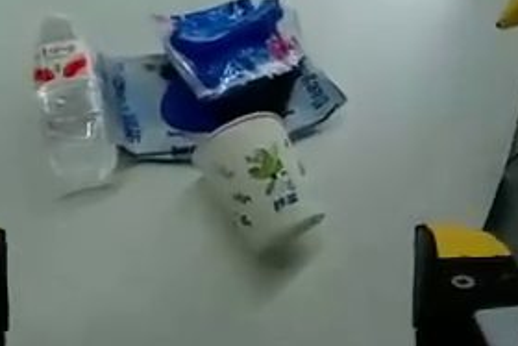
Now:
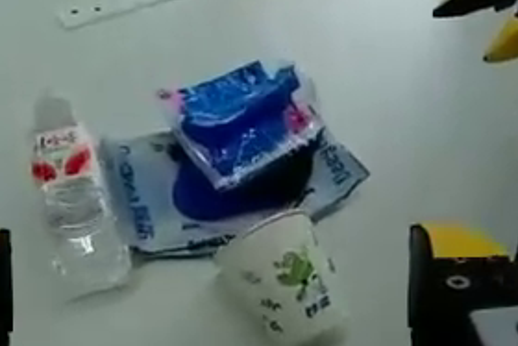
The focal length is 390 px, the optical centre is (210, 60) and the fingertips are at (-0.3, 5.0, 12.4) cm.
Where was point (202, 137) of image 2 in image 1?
[189, 52]
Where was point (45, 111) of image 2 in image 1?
[48, 29]
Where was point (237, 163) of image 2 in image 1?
[221, 78]
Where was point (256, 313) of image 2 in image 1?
[228, 209]
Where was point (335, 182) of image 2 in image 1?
[314, 106]
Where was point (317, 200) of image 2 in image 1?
[296, 121]
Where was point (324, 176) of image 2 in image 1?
[304, 100]
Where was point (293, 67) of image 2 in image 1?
out of view
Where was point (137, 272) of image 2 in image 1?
[124, 173]
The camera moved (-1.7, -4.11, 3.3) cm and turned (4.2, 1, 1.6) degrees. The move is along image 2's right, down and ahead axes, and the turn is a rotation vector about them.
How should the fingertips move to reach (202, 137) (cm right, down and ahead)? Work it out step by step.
In image 1: (189, 52)
Lens distortion: small
Without the rotation = (189, 52) rotated by (-4.2, -1, -1.6) degrees = (182, 81)
Parallax in y = 81 - 137 = -56 px
Pixels from centre = 81 - 60 = 21 px
Depth = (focal length * move down - pixels from centre * move ahead) / parallax = (390 * (-4.11) - 21 * 3.3) / (-56) = (-1602.9 - 69.3) / (-56) = -1672.2 / (-56) = 29.9 cm
Right of the camera = (x - centre x) * depth / focal length = (202 - 210) * 29.9 / 390 = -0.6 cm
Down from the camera = (y - centre y) * depth / focal length = (137 - 60) * 29.9 / 390 = 5.9 cm
Offset = (right, down, depth) - fingertips = (-0.6, 5.9, 29.9) - (-0.3, 5.0, 12.4) = (-0.3, 0.9, 17.5) cm
Between the fingers? no
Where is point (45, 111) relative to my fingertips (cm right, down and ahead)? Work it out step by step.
In image 1: (48, 29)
Lens distortion: too large to triangulate
Estimated depth ~ 30.4 cm
Right of the camera ~ -13.8 cm
Down from the camera ~ 4.3 cm
Offset = (right, down, depth) - fingertips = (-13.8, 4.3, 30.4) - (-0.3, 5.0, 12.4) = (-13.5, -0.7, 18.0) cm
Between the fingers? no
